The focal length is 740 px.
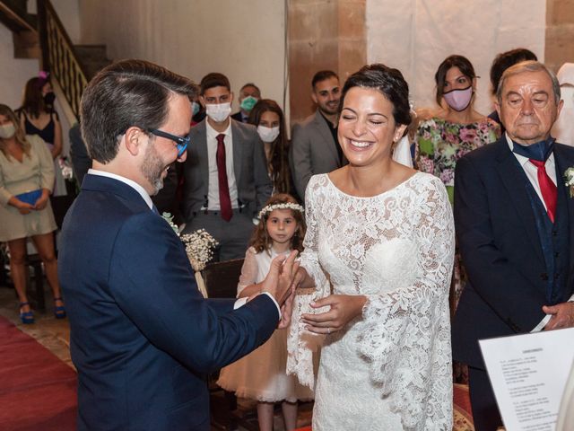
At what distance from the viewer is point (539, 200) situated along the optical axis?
2.82 metres

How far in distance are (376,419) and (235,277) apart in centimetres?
202

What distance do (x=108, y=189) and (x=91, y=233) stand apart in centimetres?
14

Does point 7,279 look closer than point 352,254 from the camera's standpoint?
No

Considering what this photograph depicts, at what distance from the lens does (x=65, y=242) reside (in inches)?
80.9

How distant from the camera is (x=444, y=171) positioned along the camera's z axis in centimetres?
504

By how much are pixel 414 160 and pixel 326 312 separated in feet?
10.3

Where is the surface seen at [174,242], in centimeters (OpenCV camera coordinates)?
(-30, 7, 200)

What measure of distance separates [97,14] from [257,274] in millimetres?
9548

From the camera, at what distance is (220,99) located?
5672 millimetres

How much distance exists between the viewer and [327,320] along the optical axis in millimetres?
2277

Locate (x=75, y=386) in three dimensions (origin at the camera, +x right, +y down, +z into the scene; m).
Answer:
(-1.55, 1.25, 5.46)

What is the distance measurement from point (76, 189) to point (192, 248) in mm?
4552

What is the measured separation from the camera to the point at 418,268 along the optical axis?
2.56 metres

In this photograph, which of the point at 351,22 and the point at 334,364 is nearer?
the point at 334,364

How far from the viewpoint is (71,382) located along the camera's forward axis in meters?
5.57

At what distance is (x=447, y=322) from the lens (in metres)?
2.63

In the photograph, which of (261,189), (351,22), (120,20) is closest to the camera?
(261,189)

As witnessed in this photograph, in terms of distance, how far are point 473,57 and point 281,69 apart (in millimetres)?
2091

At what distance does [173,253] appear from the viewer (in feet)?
6.46

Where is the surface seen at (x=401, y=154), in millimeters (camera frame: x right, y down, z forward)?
(720, -381, 4688)

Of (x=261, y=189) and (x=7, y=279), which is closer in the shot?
(x=261, y=189)

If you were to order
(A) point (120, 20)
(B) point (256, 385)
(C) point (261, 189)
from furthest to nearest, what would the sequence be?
(A) point (120, 20), (C) point (261, 189), (B) point (256, 385)
